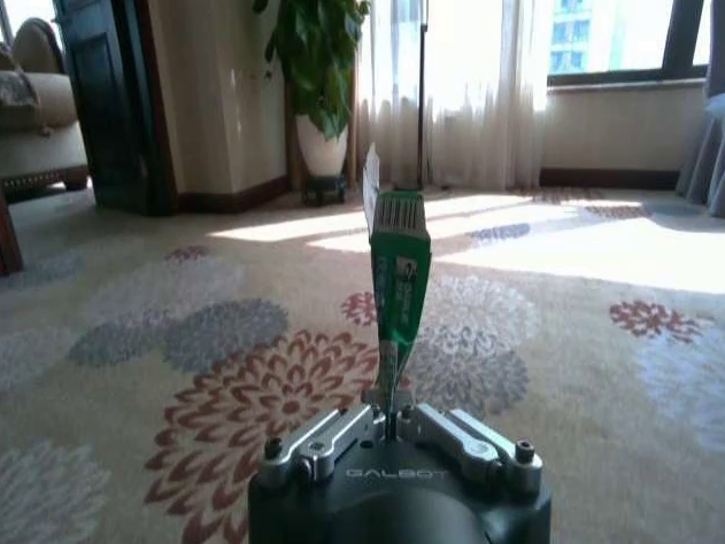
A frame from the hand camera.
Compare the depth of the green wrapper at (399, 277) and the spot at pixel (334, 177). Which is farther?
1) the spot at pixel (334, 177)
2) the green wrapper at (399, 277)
1) the spot at pixel (334, 177)
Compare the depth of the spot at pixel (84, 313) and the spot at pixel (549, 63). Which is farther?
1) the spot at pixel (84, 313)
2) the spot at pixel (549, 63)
2) the spot at pixel (549, 63)
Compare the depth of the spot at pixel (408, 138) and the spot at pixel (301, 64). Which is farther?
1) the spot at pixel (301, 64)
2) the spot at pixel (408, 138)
2) the spot at pixel (408, 138)
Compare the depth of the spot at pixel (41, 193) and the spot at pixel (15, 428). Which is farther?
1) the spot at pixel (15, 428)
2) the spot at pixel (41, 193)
2) the spot at pixel (41, 193)
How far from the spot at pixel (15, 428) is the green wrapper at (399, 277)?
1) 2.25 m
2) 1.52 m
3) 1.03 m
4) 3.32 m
3) 1.03 m
